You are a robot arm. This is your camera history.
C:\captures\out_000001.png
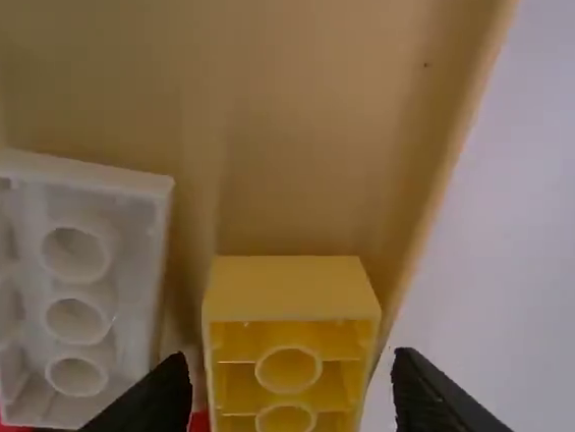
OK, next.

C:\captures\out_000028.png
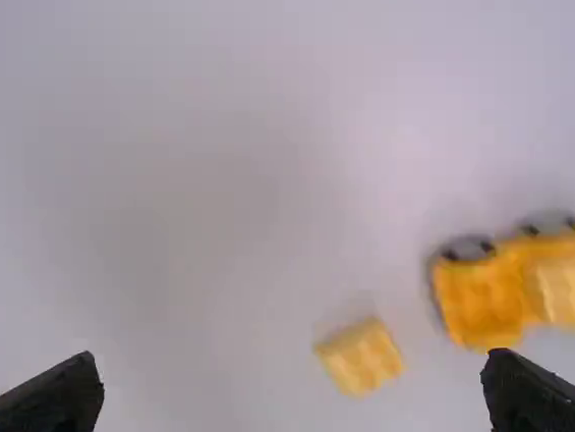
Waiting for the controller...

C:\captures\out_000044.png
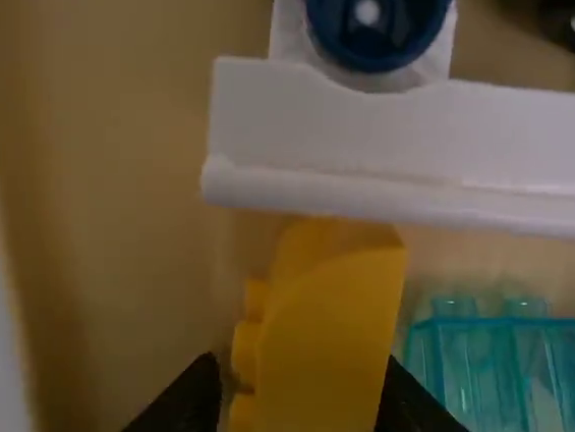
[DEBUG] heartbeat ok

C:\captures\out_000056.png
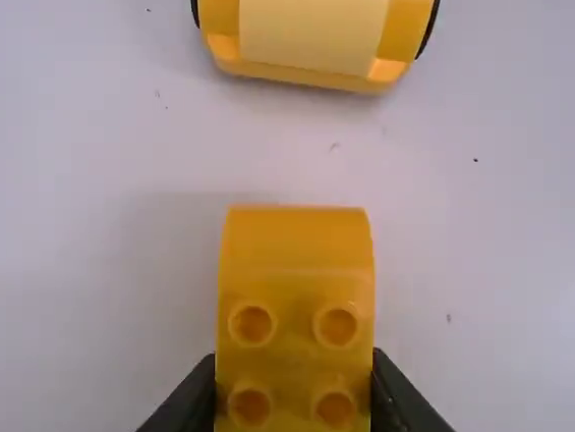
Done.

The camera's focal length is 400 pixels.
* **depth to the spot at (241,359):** 78 mm
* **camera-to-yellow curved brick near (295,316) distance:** 79 mm
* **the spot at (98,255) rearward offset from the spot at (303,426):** 38 mm
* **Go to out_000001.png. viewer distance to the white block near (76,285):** 80 mm
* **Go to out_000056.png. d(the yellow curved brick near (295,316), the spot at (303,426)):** 22 mm
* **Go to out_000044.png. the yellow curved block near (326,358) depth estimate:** 62 mm
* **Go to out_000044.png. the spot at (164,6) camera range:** 76 mm
